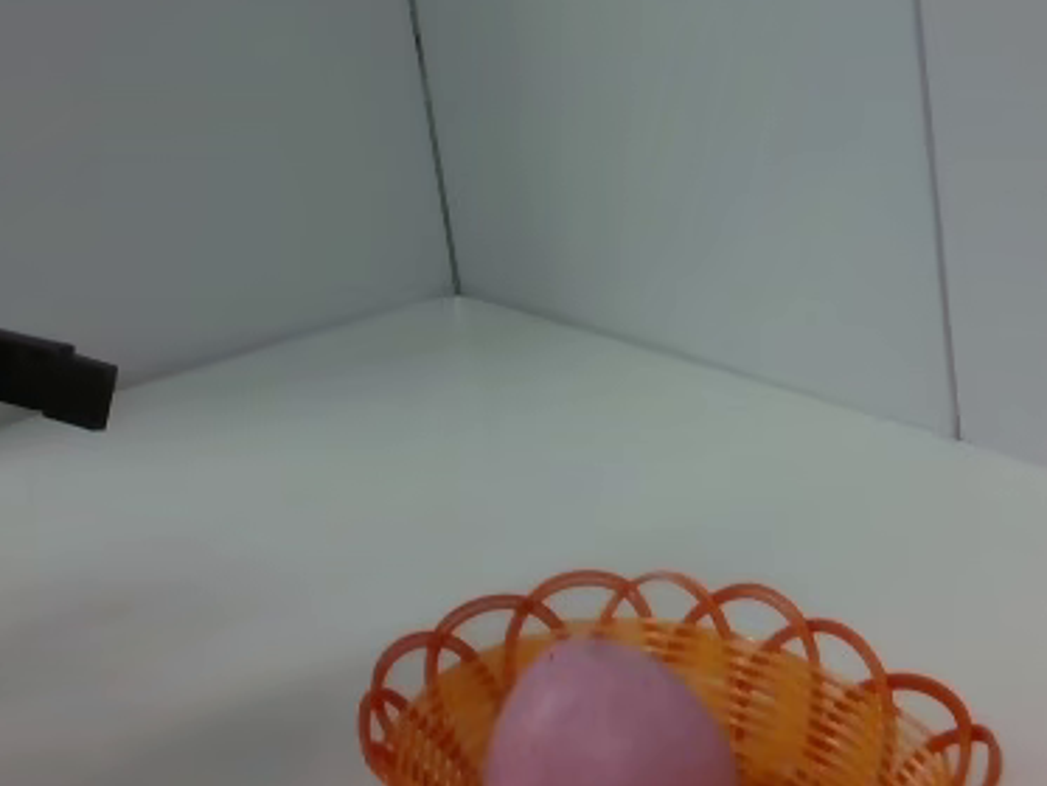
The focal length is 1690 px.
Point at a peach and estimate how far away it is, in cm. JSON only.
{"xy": [607, 748], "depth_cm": 40.3}
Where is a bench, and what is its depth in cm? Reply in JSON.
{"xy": [268, 560], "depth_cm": 67.5}
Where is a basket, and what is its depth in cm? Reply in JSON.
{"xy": [882, 753], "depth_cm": 42.8}
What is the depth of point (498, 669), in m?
0.50
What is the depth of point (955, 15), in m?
0.63
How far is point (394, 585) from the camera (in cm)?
63.4
